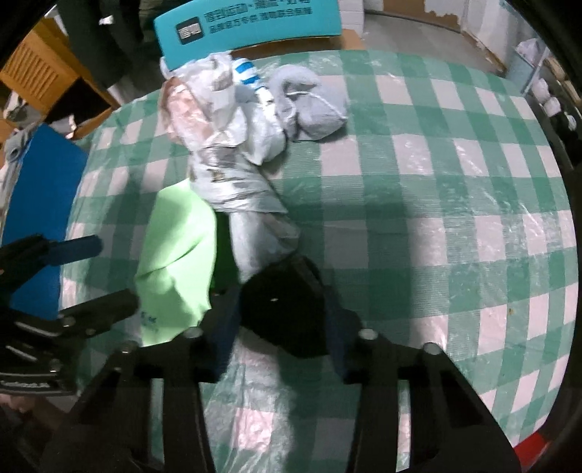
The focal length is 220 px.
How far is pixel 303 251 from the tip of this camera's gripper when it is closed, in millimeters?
36

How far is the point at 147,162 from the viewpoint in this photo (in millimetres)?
198

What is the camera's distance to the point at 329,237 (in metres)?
0.15

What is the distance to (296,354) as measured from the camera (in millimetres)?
113

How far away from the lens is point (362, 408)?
4.5 cm

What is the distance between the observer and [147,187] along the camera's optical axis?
191 mm

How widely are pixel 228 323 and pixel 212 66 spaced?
13.7 cm

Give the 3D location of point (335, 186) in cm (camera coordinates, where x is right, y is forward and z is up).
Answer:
(3.9, 15.6, 3.5)

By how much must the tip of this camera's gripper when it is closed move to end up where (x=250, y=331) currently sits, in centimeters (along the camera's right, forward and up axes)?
(-2.2, 1.2, -2.8)

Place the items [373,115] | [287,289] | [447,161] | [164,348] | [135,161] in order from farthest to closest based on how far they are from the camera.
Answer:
[135,161]
[373,115]
[447,161]
[287,289]
[164,348]

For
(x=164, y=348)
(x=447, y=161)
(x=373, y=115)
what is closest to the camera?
(x=164, y=348)

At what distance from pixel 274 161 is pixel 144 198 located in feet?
0.43

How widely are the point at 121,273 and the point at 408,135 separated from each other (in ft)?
0.93

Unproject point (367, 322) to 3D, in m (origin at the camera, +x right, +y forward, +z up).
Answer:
(0.055, 0.128, -0.055)

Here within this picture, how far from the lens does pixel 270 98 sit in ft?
0.46

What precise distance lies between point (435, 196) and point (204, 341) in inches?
6.66

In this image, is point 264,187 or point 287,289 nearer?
point 287,289

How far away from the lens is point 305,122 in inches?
5.46

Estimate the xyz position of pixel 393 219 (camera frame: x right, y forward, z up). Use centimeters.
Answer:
(7.7, 14.1, 1.1)

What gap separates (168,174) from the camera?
0.19 meters

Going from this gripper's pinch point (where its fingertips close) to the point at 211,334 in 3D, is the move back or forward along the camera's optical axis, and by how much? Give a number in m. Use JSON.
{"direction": "back", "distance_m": 0.051}

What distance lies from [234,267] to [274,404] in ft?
0.33

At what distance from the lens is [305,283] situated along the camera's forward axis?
0.366 feet

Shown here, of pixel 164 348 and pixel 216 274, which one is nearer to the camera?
pixel 164 348

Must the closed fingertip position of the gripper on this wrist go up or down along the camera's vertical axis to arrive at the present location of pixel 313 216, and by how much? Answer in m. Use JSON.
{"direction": "up", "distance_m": 0.049}

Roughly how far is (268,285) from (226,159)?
0.247ft

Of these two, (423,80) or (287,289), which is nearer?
(287,289)
